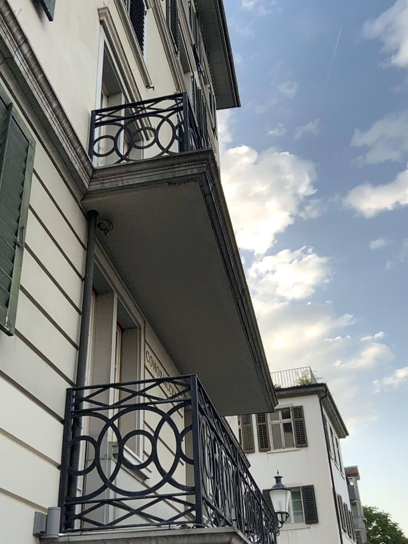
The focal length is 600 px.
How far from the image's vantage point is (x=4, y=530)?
2.85m

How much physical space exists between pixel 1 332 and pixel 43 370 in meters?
0.62

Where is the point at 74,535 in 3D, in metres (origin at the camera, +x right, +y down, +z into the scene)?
(-0.69, 1.40, 3.15)

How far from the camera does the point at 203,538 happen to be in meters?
3.14

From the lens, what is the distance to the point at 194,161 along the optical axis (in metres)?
4.50

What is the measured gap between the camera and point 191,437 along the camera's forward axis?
352 cm

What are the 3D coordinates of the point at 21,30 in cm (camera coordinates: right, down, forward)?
(-115, -153, 373)

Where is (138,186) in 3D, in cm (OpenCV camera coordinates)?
(-49, -65, 449)

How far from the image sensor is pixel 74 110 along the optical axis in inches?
192

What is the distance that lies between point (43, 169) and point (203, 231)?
1.53m

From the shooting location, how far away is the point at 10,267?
3138 mm

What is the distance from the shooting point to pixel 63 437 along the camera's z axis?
145 inches

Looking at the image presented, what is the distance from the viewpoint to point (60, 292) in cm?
406

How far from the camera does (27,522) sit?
3.08 meters
